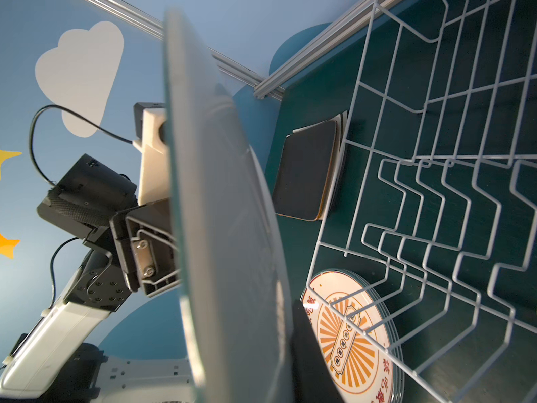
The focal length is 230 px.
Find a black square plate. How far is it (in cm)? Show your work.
Location: (308, 175)
Endpoints: (294, 217), (315, 124)
Apparent size = √((315 − 294)² + (217 − 124)²) = 95 px
Physical size ≈ 20.9 cm
Depth = focal length × physical size ÷ apparent size = 230 × 20.9 ÷ 95 = 50.6 cm
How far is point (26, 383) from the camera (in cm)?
31.8
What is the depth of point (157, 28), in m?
0.677
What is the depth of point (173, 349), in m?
0.757
